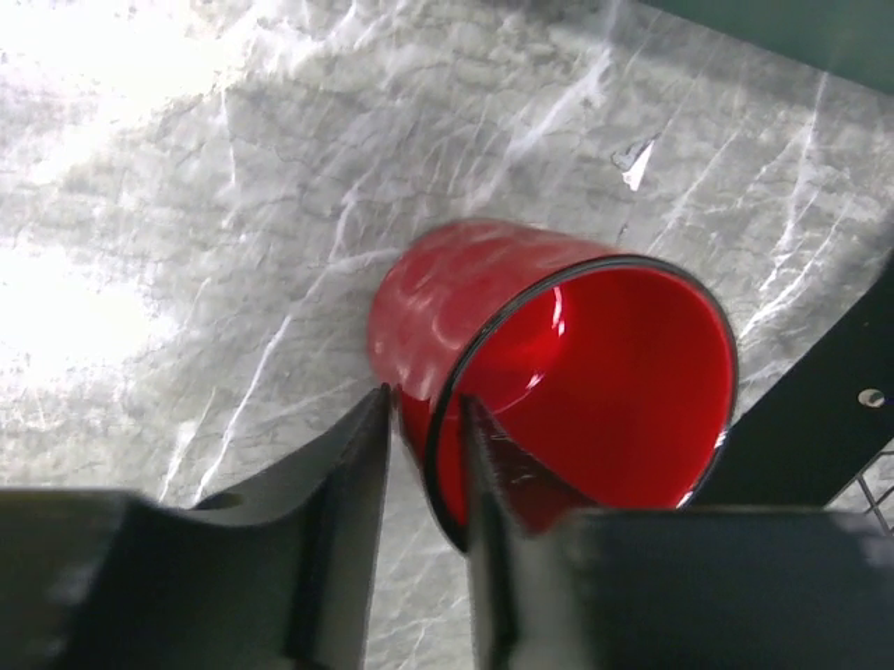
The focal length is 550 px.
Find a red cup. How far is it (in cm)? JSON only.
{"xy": [594, 348], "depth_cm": 19.0}
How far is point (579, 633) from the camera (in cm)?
3.6
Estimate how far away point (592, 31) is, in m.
0.187
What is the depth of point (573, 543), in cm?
3.6
